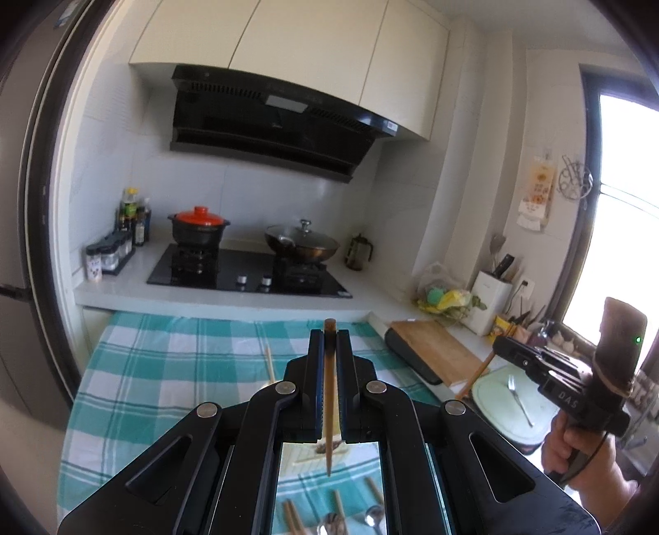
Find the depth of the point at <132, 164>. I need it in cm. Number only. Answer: 83.1
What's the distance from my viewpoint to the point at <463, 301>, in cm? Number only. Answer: 89.6
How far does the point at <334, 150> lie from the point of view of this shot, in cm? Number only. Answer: 106.1
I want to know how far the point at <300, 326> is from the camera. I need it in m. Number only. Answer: 0.785
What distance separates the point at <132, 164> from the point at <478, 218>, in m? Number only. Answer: 1.564
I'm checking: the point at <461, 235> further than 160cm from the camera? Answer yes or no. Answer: No.
